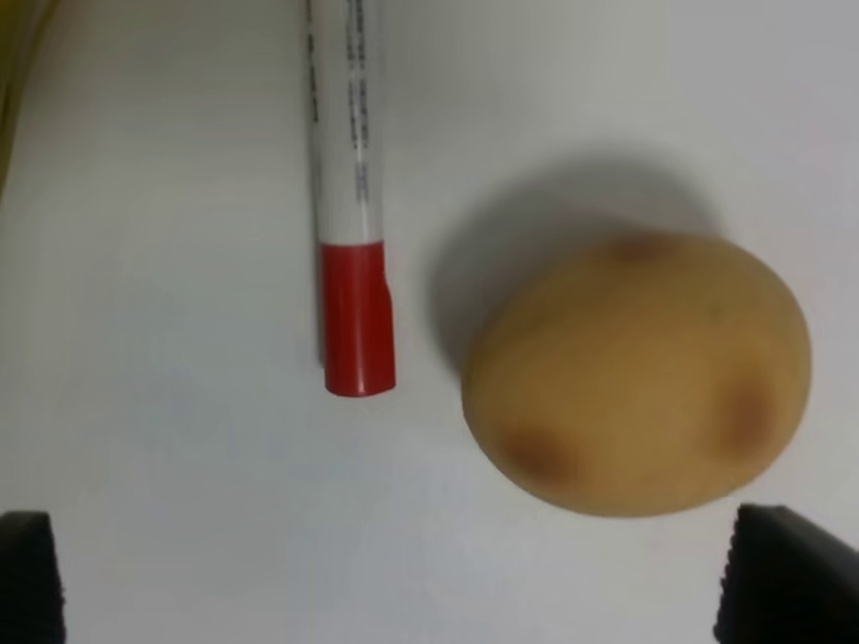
To center on the marker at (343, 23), the arm must translate left.
The along-axis distance from the fingertips to the marker works out to 11.3 centimetres.
The up/down move of the end effector in its own frame that lines it up with the marker is 6.5 centimetres up.
